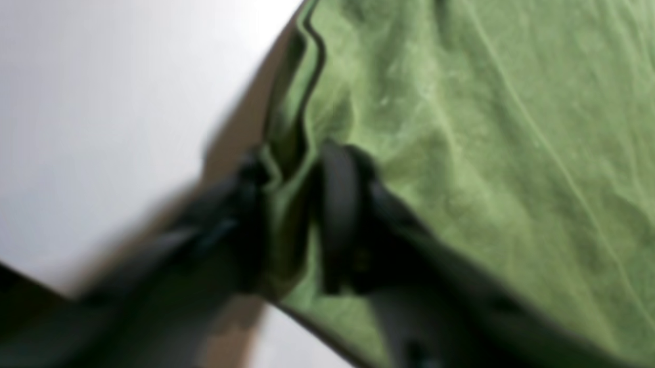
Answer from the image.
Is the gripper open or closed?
The gripper appears to be closed, with its blurred dark fingers meeting near the centre of the view.
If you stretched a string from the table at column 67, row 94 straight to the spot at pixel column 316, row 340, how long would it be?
Roughly 11.9 centimeters.
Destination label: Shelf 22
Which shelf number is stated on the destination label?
Shelf 22
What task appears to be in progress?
The robot appears to be handling a piece of green fabric, possibly in order to fold it.
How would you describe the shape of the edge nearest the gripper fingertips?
It is an uneven, wavy edge with a raised fold.
